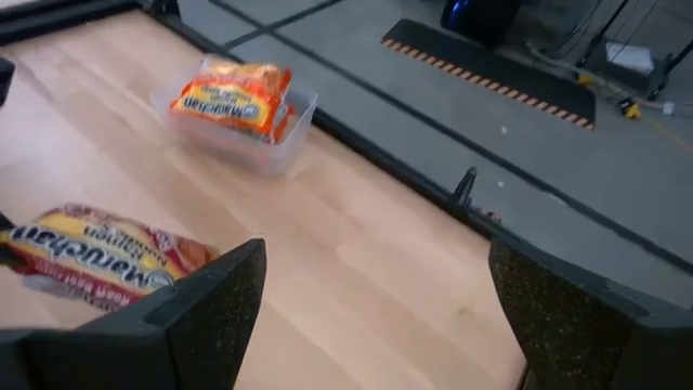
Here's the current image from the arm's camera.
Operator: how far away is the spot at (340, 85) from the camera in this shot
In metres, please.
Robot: 2.10 metres from the camera.
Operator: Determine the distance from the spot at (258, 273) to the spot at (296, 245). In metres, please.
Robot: Around 0.32 metres, point to point.
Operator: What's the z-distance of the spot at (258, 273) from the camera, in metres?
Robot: It's 0.10 metres away.
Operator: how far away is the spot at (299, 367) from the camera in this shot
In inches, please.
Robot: The depth is 13 inches.
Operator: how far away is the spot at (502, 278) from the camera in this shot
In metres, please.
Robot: It's about 0.10 metres away.
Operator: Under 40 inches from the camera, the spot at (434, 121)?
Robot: No
